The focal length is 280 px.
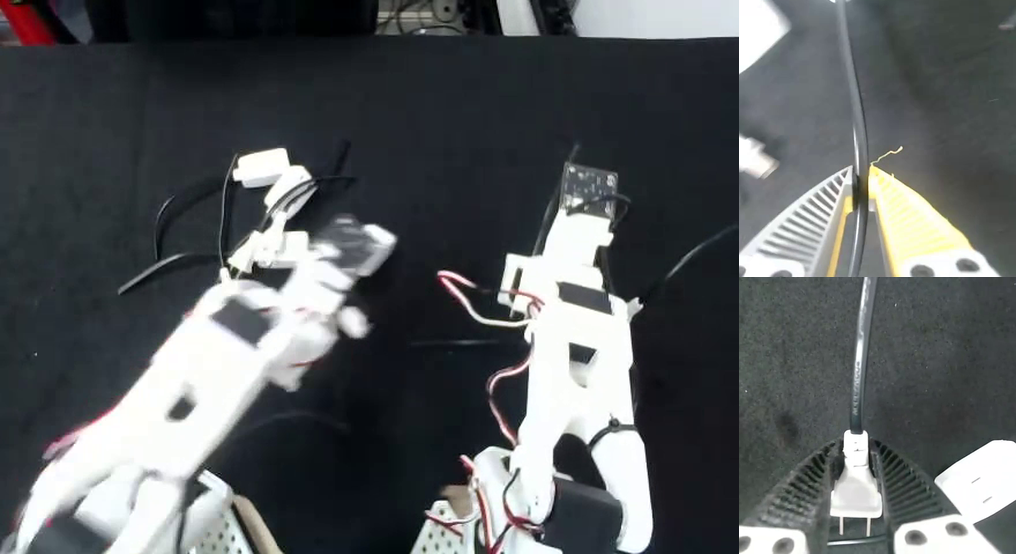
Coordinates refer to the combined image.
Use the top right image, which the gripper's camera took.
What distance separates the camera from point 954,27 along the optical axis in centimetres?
16.0

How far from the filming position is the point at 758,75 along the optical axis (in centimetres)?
16.7

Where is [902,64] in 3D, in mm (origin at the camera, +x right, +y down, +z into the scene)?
(15, -43, 164)

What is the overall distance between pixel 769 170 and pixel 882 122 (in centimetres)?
7.6

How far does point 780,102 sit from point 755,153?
3.3 centimetres

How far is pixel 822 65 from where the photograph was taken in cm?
16.5

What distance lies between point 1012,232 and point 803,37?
6.78 inches

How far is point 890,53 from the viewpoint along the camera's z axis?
0.534 feet

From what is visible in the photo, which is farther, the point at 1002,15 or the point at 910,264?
the point at 1002,15

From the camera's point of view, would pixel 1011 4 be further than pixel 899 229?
Yes

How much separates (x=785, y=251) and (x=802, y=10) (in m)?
0.132

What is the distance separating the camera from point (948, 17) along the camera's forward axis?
0.521 ft

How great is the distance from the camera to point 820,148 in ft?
0.570

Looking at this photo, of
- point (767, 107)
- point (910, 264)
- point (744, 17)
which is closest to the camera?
point (910, 264)

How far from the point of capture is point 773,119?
6.75 inches

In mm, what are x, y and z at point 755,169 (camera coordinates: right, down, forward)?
(-72, 18, 167)

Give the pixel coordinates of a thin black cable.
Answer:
(859, 122)

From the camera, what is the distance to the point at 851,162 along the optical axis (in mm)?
175
